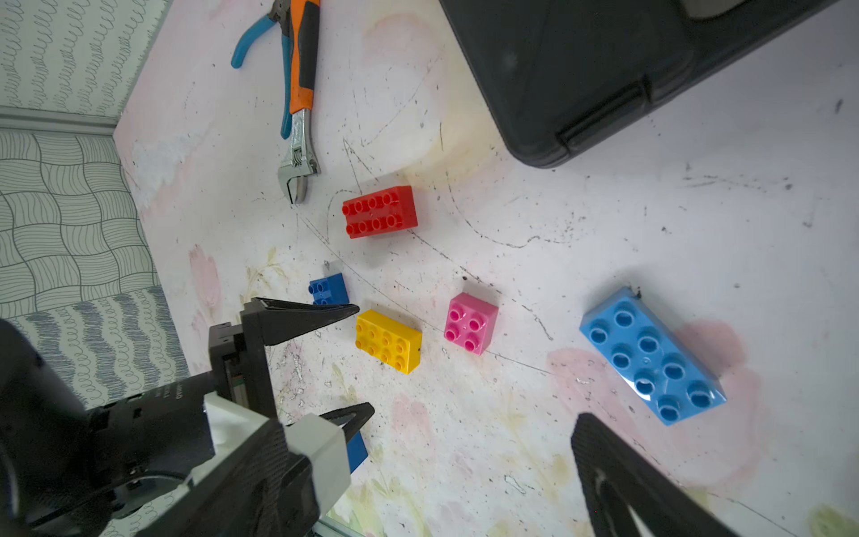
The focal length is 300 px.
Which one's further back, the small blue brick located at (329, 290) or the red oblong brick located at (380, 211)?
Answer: small blue brick
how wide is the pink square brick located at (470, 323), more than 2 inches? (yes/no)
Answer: no
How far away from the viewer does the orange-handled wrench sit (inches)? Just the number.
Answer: 10.5
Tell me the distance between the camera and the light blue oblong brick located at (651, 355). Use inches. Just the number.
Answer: 6.3
